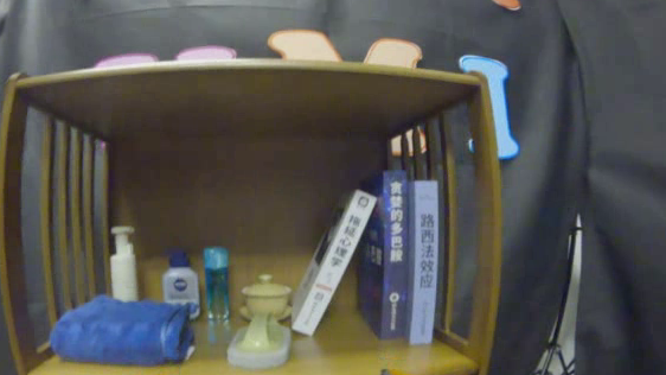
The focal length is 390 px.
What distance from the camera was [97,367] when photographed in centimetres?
35.0

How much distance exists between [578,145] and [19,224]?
4.274 feet

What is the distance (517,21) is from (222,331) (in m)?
1.19

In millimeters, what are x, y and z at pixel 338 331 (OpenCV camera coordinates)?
(13, 249, 554)

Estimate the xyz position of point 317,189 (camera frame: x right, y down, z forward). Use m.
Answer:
(-0.030, 0.003, 0.731)

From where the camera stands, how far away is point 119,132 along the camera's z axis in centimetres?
57.8

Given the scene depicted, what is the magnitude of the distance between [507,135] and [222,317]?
0.81m

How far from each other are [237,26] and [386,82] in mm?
478

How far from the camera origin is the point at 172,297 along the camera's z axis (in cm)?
58.9

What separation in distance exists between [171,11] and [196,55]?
147mm

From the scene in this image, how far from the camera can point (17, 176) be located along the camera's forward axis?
324 mm

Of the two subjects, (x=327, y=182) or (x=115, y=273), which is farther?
(x=327, y=182)

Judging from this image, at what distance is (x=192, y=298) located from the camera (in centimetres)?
59.7

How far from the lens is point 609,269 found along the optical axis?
37.23 inches

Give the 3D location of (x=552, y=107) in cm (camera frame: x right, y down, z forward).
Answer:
(61.8, -27.2, 94.4)

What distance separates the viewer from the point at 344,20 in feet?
2.64

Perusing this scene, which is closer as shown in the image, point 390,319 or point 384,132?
point 390,319

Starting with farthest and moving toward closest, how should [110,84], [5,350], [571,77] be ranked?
1. [571,77]
2. [5,350]
3. [110,84]

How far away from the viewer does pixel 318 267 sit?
0.57m

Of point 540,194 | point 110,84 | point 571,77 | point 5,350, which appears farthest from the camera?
point 571,77

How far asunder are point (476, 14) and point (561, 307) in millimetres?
1019

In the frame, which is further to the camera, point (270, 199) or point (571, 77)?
point (571, 77)

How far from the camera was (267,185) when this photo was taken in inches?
28.06
